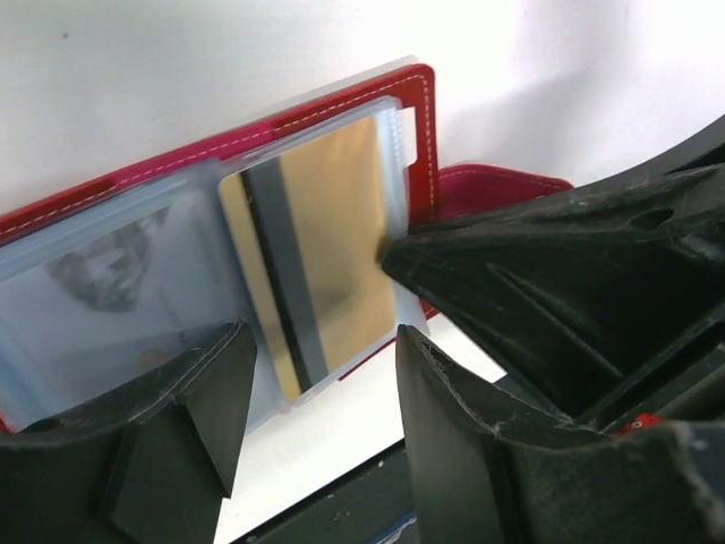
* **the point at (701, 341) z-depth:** 0.126 m
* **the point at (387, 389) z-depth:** 0.223 m
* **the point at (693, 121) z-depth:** 0.294 m
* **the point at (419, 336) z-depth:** 0.127 m
